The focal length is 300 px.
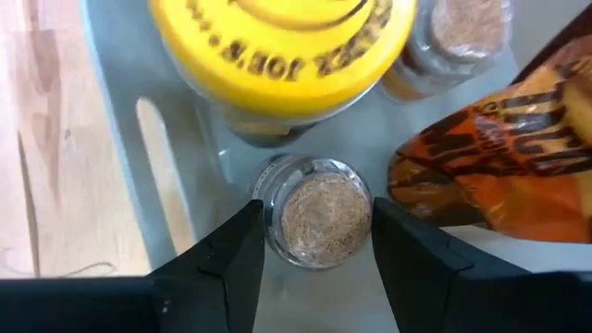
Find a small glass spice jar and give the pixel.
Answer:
[314,212]

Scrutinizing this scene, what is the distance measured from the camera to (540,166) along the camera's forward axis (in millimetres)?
89

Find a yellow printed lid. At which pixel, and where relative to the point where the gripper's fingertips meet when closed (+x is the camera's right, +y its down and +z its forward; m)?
(282, 42), offset (-0.013, -0.041, -0.055)

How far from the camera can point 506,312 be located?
0.153 ft

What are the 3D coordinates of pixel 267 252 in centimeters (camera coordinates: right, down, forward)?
(-1.4, 4.7, 16.0)

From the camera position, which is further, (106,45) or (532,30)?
(532,30)

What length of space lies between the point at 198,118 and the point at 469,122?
125 millimetres

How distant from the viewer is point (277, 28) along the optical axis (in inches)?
2.14

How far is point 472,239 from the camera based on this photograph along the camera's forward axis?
0.171 metres

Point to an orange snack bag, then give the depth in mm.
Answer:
(504, 176), 100 mm

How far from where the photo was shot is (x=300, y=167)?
4.19 inches

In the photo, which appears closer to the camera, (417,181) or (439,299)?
(439,299)

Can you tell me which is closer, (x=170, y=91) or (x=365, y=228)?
(x=365, y=228)

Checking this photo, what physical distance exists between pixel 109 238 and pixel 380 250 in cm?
13.6

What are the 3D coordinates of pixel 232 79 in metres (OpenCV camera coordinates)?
(-0.011, -0.015, 0.054)

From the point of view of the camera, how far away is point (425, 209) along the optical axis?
5.51 inches

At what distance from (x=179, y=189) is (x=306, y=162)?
0.081 m

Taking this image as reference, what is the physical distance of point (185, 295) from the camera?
4.4cm

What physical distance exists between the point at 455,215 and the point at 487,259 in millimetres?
70

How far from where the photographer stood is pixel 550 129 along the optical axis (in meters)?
0.089
